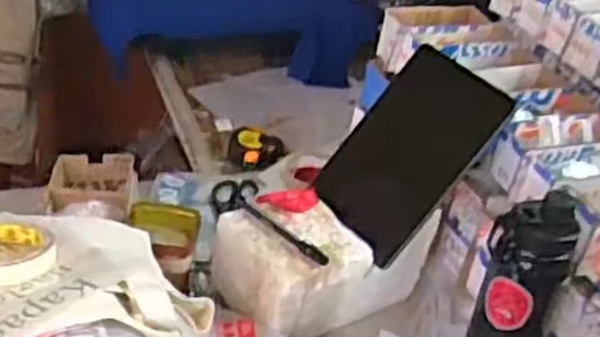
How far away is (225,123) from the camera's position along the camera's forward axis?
144.8 cm

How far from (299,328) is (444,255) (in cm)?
28.2

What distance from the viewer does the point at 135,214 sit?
1.055m

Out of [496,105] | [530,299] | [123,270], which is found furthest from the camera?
[496,105]

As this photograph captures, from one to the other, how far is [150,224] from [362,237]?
26.4 cm

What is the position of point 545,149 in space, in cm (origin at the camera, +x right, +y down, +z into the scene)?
(29.0, -2.2, 103.2)

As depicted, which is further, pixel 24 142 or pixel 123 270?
pixel 24 142

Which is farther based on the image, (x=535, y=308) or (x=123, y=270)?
(x=535, y=308)

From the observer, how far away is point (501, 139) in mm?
1059

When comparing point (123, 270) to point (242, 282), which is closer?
point (123, 270)

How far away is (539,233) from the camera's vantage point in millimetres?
857

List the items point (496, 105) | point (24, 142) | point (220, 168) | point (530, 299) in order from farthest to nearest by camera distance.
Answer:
point (24, 142)
point (220, 168)
point (496, 105)
point (530, 299)

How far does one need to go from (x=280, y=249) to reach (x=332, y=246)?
60mm

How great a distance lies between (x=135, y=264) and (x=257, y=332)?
0.221 metres

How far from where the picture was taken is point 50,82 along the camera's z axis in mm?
2432

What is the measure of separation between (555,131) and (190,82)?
0.734 meters

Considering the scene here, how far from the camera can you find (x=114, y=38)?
1.569 metres

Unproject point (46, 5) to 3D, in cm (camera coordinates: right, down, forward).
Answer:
(-67.1, -43.0, 220.2)

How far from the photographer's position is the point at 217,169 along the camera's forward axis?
52.91 inches

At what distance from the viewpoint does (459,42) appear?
1.259 m

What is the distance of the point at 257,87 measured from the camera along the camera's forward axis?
5.109 feet

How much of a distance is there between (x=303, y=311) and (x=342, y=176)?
17.2cm

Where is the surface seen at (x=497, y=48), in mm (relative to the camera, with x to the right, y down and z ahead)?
(282, -173, 1237)
